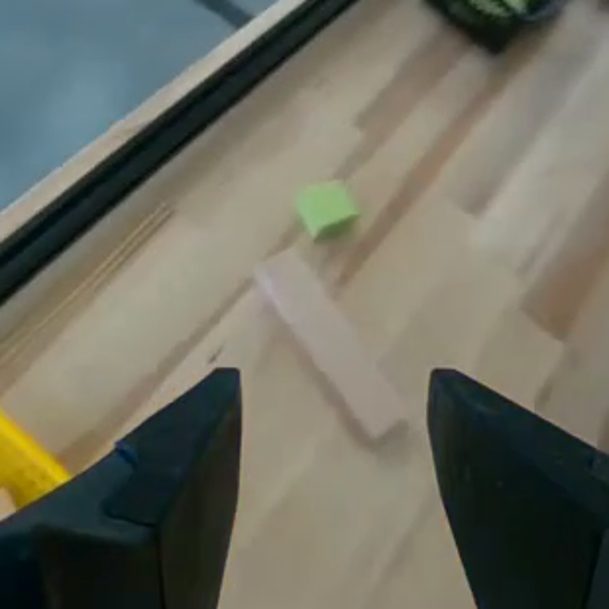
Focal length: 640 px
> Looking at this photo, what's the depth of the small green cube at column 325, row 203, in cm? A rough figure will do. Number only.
41
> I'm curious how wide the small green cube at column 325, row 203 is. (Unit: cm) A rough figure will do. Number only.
4
